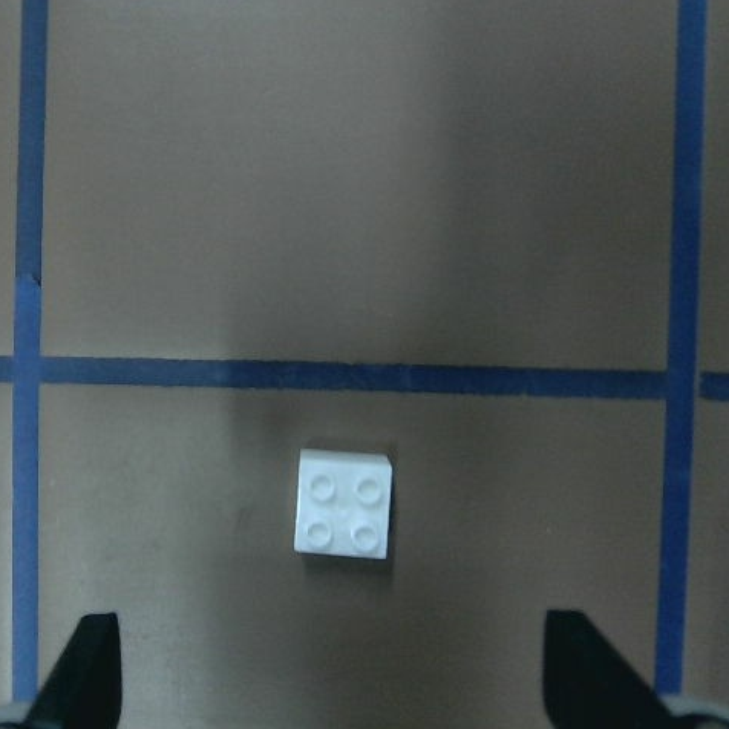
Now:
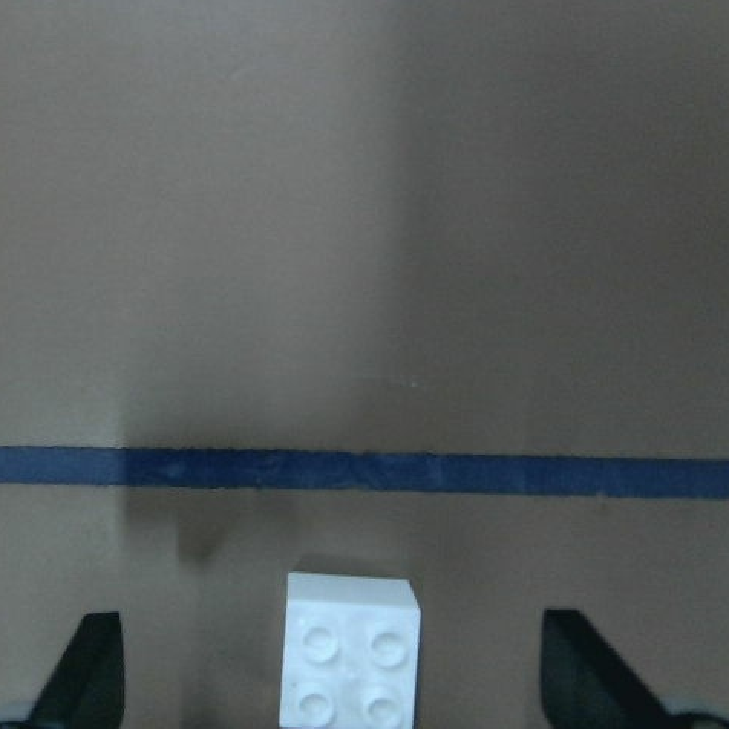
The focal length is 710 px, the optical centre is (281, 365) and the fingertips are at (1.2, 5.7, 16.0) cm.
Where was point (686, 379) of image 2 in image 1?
[587, 313]
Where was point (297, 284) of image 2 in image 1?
[308, 243]
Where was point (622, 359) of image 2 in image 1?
[541, 299]
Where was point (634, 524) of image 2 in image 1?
[548, 416]
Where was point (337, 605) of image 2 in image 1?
[334, 462]
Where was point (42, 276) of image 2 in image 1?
[129, 237]
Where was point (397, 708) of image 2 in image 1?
[375, 534]
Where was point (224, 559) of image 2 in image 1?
[257, 440]
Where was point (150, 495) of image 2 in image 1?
[205, 393]
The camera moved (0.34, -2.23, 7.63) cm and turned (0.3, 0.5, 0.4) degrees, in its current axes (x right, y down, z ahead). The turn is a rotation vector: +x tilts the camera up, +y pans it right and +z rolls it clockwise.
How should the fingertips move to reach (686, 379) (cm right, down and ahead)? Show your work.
In image 1: (587, 313)
Lens distortion: small
With the camera's turn undone = (587, 313) rotated by (-0.3, -0.5, -0.4) degrees = (579, 315)
Parallax in x = 579 - 686 = -107 px
Pixels from centre = 579 - 281 = 298 px
Depth = (focal length * move right - pixels from centre * move ahead) / parallax = (710 * 0.34 - 298 * 7.63) / (-107) = (241.4 - 2273.74) / (-107) = -2032.34 / (-107) = 19.0 cm
Right of the camera = (x - centre x) * depth / focal length = (686 - 281) * 19.0 / 710 = 10.8 cm
Down from the camera = (y - centre y) * depth / focal length = (379 - 365) * 19.0 / 710 = 0.4 cm
From the fingertips = (right, down, depth) - fingertips = (10.8, 0.4, 19.0) - (1.2, 5.7, 16.0) = (9.6, -5.3, 3.0) cm
Between the fingers? no
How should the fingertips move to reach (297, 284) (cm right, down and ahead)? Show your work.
In image 1: (308, 243)
Lens distortion: small
With the camera's turn undone = (308, 243) rotated by (-0.3, -0.5, -0.4) degrees = (301, 247)
Parallax in y = 247 - 284 = -37 px
Pixels from centre = 247 - 365 = -118 px
Depth = (focal length * move down - pixels from centre * move ahead) / parallax = (710 * (-2.23) - (-118) * 7.63) / (-37) = (-1583.3 - (-900.34)) / (-37) = -682.96 / (-37) = 18.5 cm
Right of the camera = (x - centre x) * depth / focal length = (297 - 281) * 18.5 / 710 = 0.4 cm
Down from the camera = (y - centre y) * depth / focal length = (284 - 365) * 18.5 / 710 = -2.1 cm
From the fingertips = (right, down, depth) - fingertips = (0.4, -2.1, 18.5) - (1.2, 5.7, 16.0) = (-0.8, -7.8, 2.5) cm
Between the fingers? no
